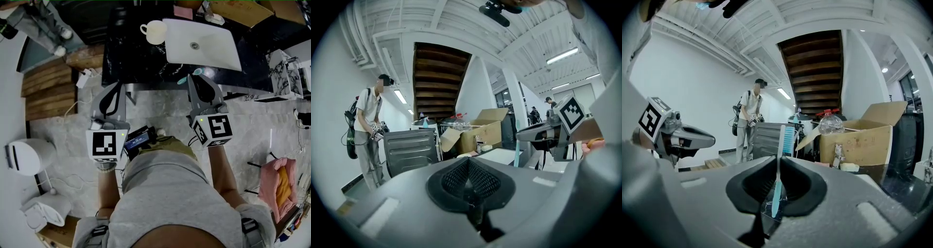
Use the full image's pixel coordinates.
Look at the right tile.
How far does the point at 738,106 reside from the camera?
4.439 ft

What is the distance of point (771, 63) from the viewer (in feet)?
5.86

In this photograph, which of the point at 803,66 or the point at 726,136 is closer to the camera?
the point at 803,66

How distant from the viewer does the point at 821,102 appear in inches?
76.93

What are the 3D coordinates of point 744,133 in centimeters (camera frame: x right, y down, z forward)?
(-54.8, 15.2, 125.8)

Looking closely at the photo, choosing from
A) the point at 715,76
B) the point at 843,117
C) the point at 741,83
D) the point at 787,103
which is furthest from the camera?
the point at 787,103

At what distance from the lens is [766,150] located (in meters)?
0.89

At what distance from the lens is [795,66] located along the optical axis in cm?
150.5

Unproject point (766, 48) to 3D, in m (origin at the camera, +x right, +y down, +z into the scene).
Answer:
(-0.218, -1.461, 1.155)

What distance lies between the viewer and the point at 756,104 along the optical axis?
136.4cm

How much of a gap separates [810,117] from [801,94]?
35.71 inches

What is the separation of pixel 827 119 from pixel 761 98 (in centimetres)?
119.4

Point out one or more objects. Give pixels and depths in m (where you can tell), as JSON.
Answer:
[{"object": "person", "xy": [748, 124], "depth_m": 1.223}, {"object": "teal toothbrush", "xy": [779, 167], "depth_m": 0.102}, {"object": "cardboard box", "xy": [862, 136]}]

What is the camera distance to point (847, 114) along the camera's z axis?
1450 mm

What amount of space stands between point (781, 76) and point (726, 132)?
7.563 feet

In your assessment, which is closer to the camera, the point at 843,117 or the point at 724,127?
the point at 843,117

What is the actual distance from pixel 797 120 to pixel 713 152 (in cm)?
191.2

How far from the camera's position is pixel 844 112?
1658 millimetres
